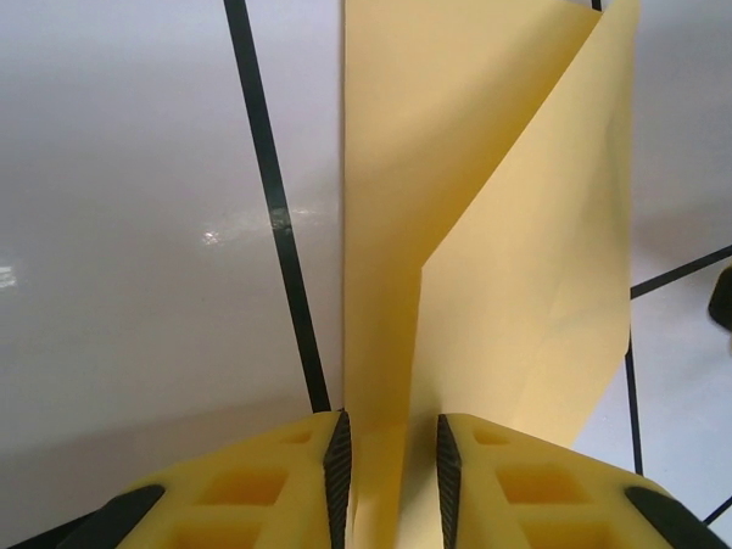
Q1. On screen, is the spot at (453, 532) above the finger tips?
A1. No.

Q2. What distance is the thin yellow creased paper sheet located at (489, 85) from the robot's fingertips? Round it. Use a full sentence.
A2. The Euclidean distance from the gripper fingertips to the thin yellow creased paper sheet located at (489, 85) is 0.08 metres.

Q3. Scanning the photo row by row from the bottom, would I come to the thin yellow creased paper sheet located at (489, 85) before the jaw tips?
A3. No.

